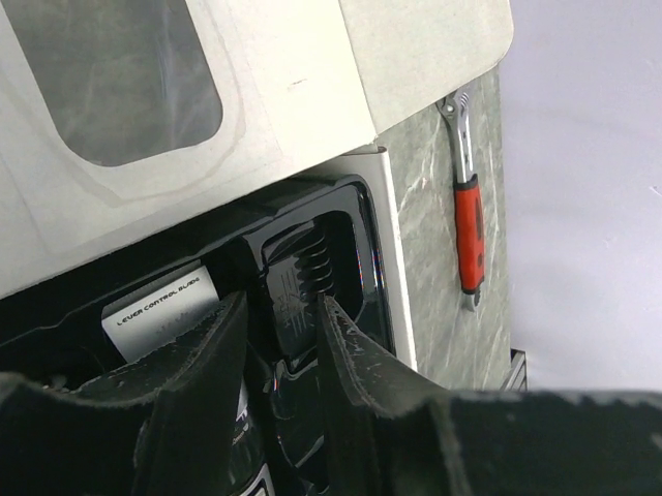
Can you tell me which is farther away, the red-handled wrench @ column 465, row 221 or the black comb attachment @ column 300, row 289? Reply in plain English. Answer: Between the red-handled wrench @ column 465, row 221 and the black comb attachment @ column 300, row 289, the one lying at greater depth is the red-handled wrench.
Let me know whether point column 202, row 157 is farther from the camera than 20 cm. Yes or no? Answer: No
between point column 293, row 93 and point column 96, row 168 which is further from camera
Reply in plain English. Answer: Of point column 293, row 93 and point column 96, row 168, the one farther from the camera is point column 293, row 93.
What's the straight distance from the red-handled wrench @ column 465, row 221 over to the black comb attachment @ column 300, row 289? Reply in plain English. Answer: The estimated distance from the black comb attachment @ column 300, row 289 to the red-handled wrench @ column 465, row 221 is 27.7 cm.
Say which is more distant from the camera: point column 604, row 96 or point column 365, row 134. Reply in plain English. Answer: Of point column 604, row 96 and point column 365, row 134, the more remote from the camera is point column 604, row 96.
Estimate the real-world distance between point column 604, row 96 and point column 126, row 64. Reply in plain English. Answer: The actual distance between point column 604, row 96 and point column 126, row 64 is close to 47.9 cm.
Give the 3D distance separating point column 96, row 168 and point column 293, row 93. Reply in plain English. Answer: Measured point to point, point column 96, row 168 and point column 293, row 93 are 7.0 cm apart.
